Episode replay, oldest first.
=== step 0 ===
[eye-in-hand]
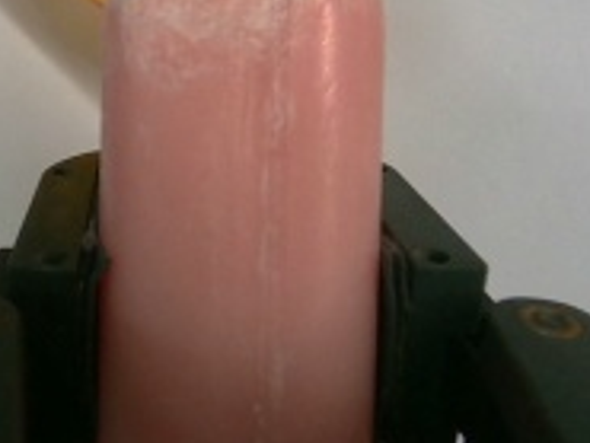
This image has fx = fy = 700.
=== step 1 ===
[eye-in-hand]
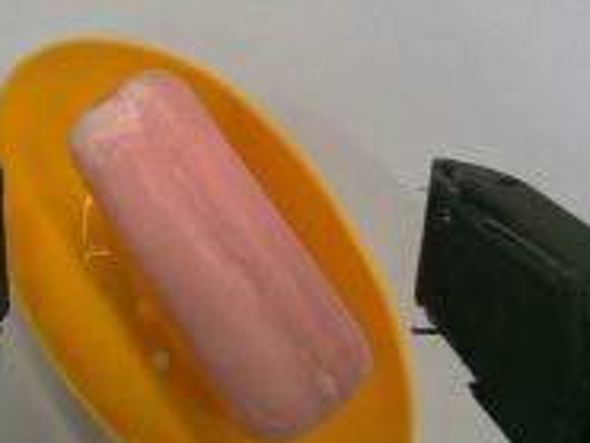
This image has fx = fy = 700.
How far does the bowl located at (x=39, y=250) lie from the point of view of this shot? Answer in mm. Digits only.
163
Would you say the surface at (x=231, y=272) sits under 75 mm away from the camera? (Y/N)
N
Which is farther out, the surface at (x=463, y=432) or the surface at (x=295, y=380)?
surface at (x=463, y=432)
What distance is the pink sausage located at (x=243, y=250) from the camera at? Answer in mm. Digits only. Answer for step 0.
73
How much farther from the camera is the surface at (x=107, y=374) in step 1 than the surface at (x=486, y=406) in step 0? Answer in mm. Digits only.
86
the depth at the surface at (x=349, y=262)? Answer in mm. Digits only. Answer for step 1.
170
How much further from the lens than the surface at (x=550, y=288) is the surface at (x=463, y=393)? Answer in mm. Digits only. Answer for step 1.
129
